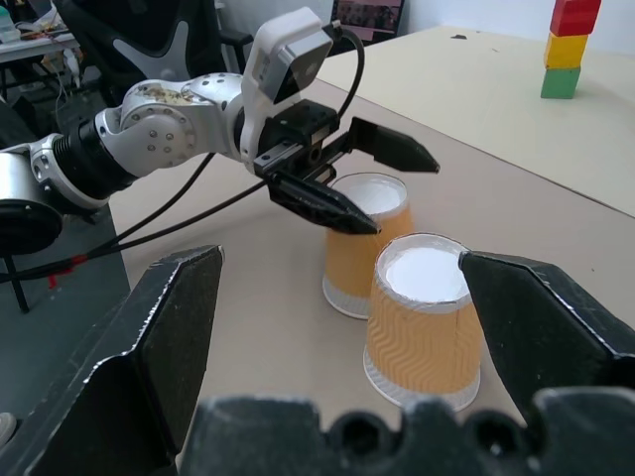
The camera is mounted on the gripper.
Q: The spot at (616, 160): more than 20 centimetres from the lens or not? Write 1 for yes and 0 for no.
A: 1
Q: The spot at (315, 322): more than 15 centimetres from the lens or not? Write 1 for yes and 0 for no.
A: 1
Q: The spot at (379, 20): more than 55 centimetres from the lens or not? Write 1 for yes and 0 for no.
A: 1
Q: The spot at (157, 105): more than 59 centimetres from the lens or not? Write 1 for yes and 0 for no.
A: 0
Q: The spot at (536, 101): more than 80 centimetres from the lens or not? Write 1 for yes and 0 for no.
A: 0
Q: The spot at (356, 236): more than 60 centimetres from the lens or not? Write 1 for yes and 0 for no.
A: 0
